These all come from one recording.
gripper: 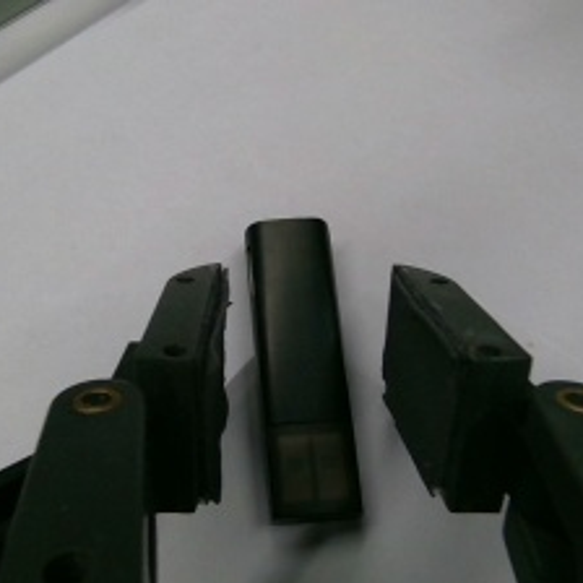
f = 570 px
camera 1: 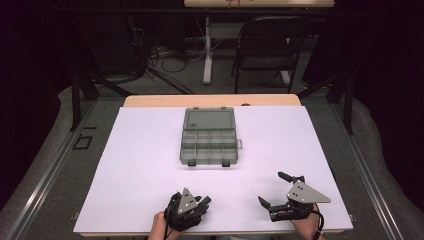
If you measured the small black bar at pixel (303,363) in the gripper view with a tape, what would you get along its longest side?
About 6.1 cm.
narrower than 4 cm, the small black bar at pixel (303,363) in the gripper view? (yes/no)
Yes.
